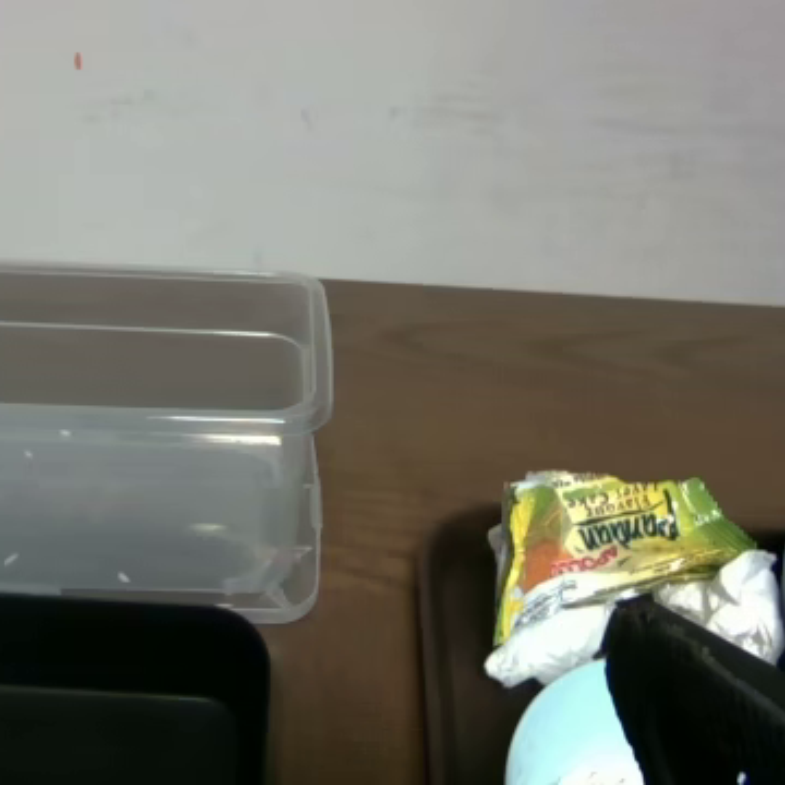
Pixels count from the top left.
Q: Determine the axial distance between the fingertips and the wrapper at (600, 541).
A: roughly 158mm
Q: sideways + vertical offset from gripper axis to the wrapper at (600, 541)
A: 126mm right / 106mm down
